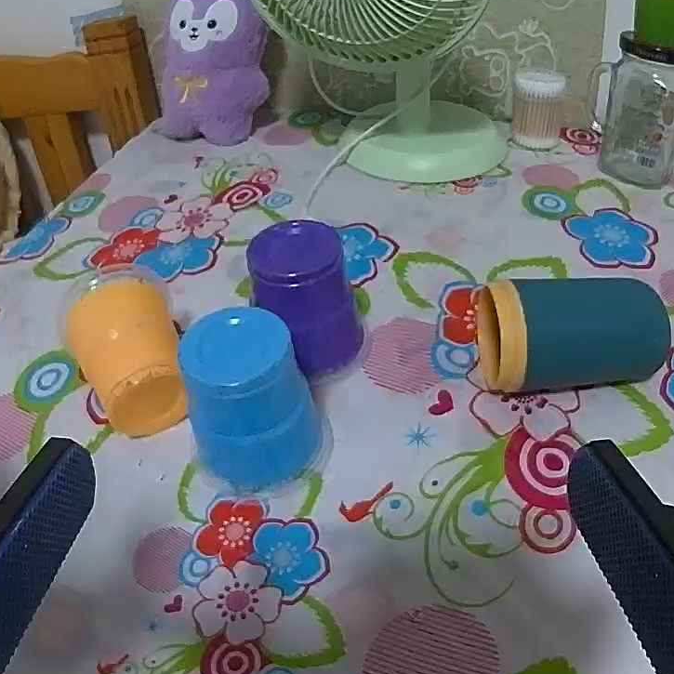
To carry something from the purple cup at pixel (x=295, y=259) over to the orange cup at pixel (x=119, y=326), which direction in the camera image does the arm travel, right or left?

Left.

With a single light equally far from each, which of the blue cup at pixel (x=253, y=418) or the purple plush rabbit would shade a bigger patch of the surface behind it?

The purple plush rabbit.

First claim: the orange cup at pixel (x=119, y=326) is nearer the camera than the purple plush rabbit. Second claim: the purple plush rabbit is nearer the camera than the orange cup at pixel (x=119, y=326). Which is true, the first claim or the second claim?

The first claim.

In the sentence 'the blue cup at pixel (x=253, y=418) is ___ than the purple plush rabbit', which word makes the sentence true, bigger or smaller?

Smaller.

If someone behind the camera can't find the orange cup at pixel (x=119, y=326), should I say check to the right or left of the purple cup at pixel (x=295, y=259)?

Left.

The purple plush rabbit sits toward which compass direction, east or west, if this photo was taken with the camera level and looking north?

West.

